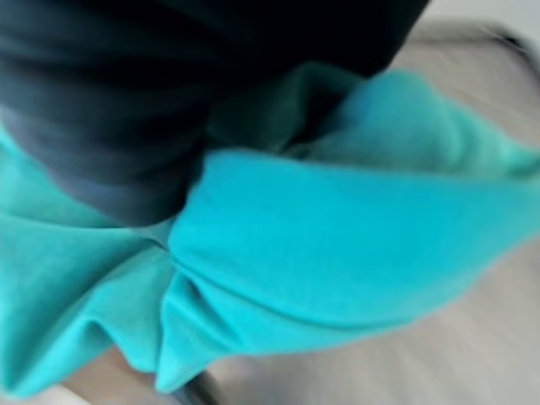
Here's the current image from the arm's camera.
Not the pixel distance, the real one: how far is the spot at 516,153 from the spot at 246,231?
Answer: It's about 0.108 meters.
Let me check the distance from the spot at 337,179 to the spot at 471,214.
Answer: They're about 0.043 meters apart.
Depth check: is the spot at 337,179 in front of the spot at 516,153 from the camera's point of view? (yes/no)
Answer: yes
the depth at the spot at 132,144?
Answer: Somewhere near 0.063 meters.
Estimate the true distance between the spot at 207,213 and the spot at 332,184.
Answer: Roughly 0.040 meters in a straight line.
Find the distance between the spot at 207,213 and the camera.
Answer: That's 0.087 meters.
